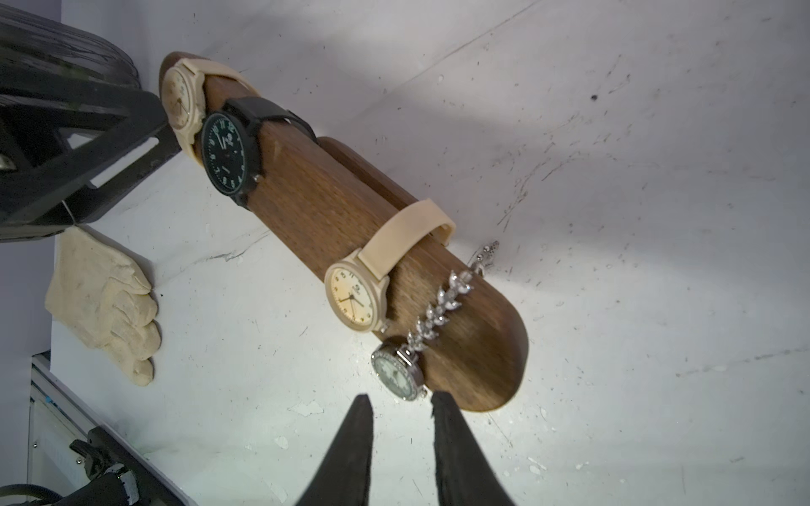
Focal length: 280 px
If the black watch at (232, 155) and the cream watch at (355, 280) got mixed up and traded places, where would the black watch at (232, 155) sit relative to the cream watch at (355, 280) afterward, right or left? Right.
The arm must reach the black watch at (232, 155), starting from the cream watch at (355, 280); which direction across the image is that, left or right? Left.
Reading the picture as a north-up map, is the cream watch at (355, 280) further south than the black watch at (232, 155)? Yes.
